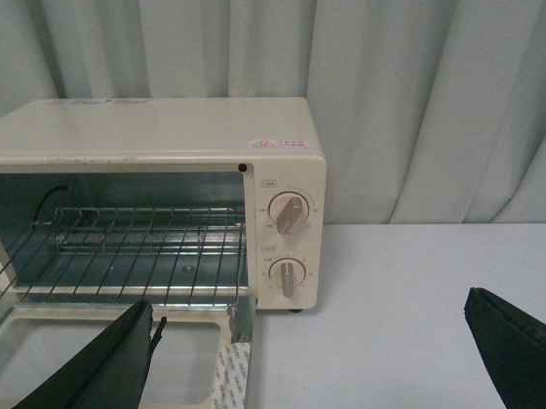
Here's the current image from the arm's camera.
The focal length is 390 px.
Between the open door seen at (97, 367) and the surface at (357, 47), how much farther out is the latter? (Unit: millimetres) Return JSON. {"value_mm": 387}
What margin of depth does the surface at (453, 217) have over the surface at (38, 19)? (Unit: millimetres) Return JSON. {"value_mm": 140}
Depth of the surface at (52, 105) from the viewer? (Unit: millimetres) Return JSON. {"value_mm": 470}
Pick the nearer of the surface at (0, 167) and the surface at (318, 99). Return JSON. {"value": "surface at (0, 167)"}
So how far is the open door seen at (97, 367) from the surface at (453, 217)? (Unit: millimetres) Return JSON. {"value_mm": 616}
